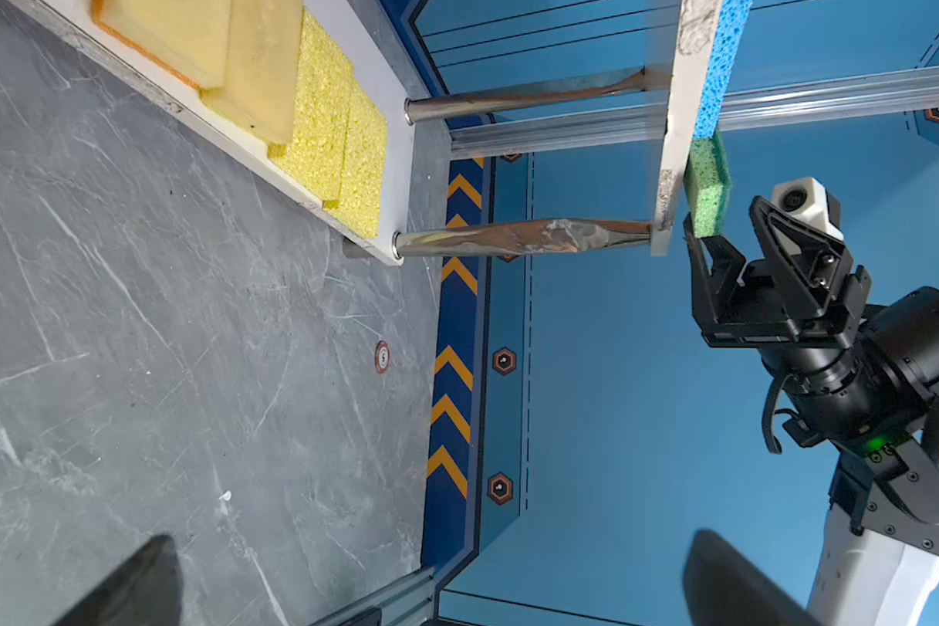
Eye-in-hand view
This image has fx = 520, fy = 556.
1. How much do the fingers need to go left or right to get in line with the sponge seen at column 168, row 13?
0.136m left.
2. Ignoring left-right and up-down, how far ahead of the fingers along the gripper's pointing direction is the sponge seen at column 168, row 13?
About 0.240m.
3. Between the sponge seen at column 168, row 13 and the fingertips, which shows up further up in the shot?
The sponge seen at column 168, row 13.
